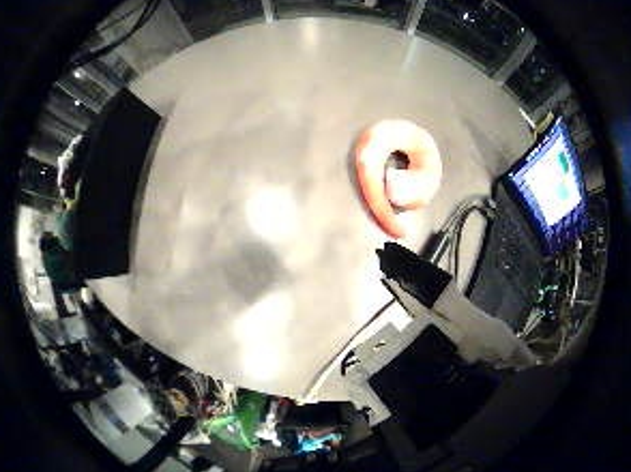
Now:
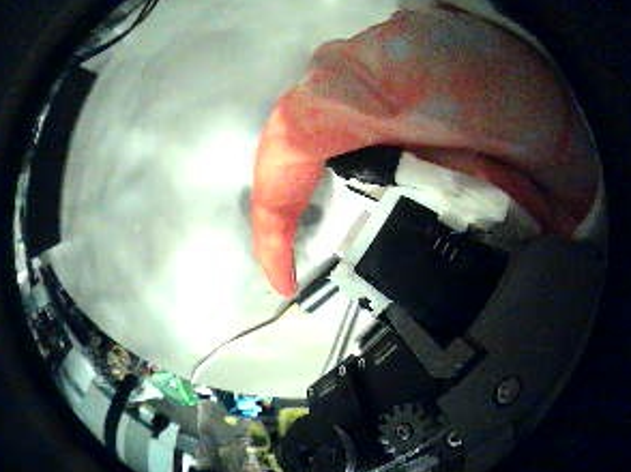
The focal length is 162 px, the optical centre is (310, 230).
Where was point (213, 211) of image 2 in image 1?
[352, 213]
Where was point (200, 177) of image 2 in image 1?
[339, 191]
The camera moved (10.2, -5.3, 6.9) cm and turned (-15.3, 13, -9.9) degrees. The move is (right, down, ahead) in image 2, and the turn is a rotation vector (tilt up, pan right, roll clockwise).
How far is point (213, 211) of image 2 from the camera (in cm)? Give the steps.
In image 1: (352, 213)
Lens distortion: too large to triangulate
Depth ≈ 13.0 cm
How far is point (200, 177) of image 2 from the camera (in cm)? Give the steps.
In image 1: (339, 191)
Lens distortion: too large to triangulate
Depth ≈ 12.2 cm
